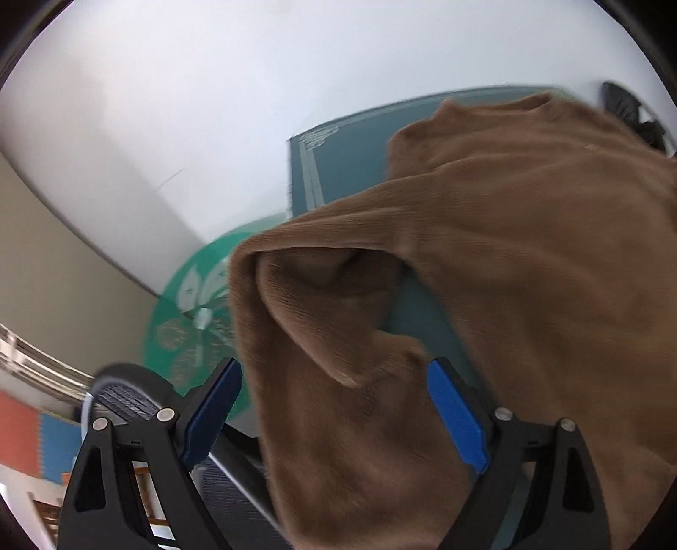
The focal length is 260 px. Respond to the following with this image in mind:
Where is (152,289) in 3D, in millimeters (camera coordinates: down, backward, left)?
(8, -790, 665)

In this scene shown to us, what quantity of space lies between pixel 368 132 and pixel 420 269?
1.094 feet

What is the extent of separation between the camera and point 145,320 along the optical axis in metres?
0.74

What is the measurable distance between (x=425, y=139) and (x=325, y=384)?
1.071 feet

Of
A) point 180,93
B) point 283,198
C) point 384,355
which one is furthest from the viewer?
point 283,198

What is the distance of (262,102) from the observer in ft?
1.42

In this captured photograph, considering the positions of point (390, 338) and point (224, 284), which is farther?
point (224, 284)

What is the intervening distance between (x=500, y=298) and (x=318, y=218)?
154 mm

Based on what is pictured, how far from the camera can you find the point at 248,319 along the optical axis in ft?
0.64

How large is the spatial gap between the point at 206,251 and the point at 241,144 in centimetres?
30.8

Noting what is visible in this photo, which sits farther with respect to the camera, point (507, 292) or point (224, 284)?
point (224, 284)

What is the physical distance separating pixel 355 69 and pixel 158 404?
0.64 meters

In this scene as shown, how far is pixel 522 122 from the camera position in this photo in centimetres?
26.7

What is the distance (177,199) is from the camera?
1.867 ft

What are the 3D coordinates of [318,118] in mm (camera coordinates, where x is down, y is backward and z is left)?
(-368, -486, 34)

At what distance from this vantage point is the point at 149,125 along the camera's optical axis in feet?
1.29

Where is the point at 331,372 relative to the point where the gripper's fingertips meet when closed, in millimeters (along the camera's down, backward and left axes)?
(19, -28, 2)

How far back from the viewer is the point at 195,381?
444 millimetres

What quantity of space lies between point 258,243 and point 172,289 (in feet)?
1.97

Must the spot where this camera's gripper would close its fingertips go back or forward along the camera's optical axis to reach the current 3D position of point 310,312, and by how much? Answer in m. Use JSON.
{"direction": "forward", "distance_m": 0.048}

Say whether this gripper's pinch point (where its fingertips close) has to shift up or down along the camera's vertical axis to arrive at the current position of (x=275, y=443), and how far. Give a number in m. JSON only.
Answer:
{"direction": "down", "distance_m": 0.072}

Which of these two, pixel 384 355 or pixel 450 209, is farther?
pixel 450 209

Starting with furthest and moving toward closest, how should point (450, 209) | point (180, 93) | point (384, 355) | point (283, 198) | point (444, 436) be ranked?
point (283, 198) > point (180, 93) > point (450, 209) > point (384, 355) > point (444, 436)

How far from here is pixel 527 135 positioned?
0.25 meters

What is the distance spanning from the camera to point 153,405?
0.661ft

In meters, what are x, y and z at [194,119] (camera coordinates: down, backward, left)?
(-0.366, -0.425, 0.305)

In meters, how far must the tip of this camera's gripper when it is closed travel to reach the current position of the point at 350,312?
0.06
